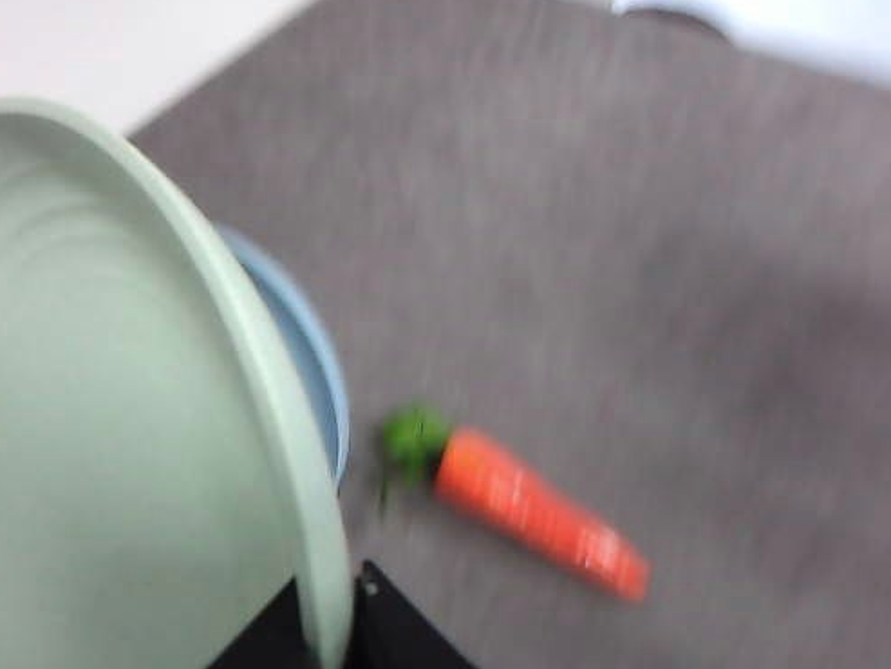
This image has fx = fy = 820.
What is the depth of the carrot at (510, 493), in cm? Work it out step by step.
Physical size ≈ 18.0 cm
Edges: (383, 424), (647, 567)
Size in pixels = √((647 − 383)² + (567 − 424)²) = 300 px
Distance from the camera = focal length × physical size ÷ size in pixels = 820 × 18.0 ÷ 300 = 49.2 cm
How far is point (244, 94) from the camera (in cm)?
80.7
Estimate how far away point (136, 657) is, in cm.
16.8
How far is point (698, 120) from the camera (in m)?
0.70
